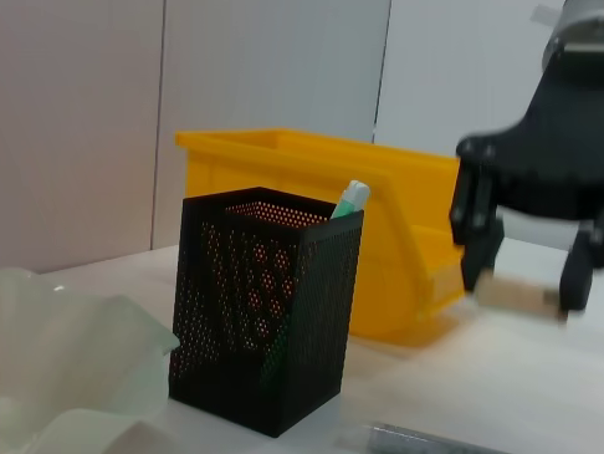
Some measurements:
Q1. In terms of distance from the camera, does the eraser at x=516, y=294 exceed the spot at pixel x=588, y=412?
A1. no

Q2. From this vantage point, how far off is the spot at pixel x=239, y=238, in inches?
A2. about 14.8in

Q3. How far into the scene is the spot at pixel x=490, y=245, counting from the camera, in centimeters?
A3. about 35.8cm

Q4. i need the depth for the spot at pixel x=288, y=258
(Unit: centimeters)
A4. about 36.4cm

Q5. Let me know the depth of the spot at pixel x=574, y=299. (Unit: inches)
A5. about 13.4in

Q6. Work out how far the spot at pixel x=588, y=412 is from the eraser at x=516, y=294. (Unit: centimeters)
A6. about 14.7cm

